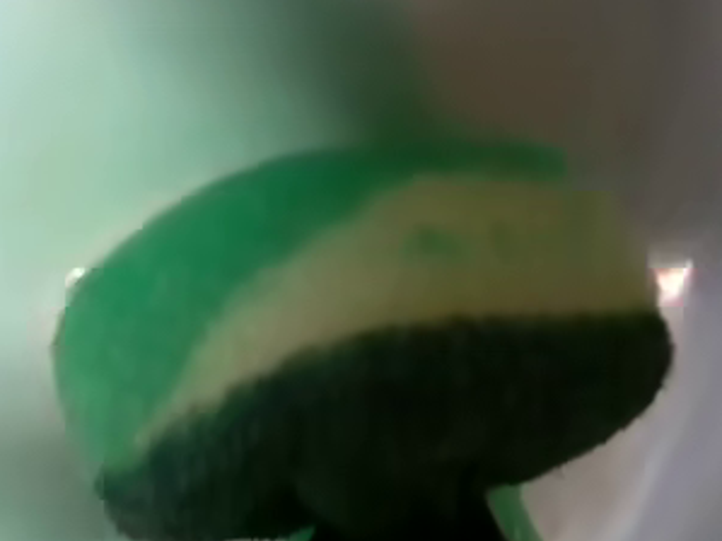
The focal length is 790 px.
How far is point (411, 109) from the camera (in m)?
0.085
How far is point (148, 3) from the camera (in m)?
0.070
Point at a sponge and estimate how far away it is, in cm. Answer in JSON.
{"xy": [368, 348], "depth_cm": 7.1}
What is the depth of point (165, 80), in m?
0.074
